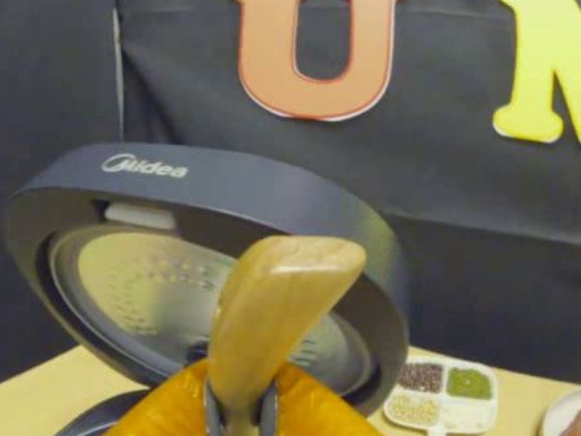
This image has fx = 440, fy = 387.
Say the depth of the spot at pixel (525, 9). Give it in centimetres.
53.5 cm

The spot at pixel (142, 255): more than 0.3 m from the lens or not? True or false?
false

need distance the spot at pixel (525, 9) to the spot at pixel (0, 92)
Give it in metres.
1.068 m

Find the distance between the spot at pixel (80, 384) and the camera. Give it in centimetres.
50.2 cm

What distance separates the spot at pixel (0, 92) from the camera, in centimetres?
76.0 cm

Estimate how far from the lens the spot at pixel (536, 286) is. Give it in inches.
25.0 in

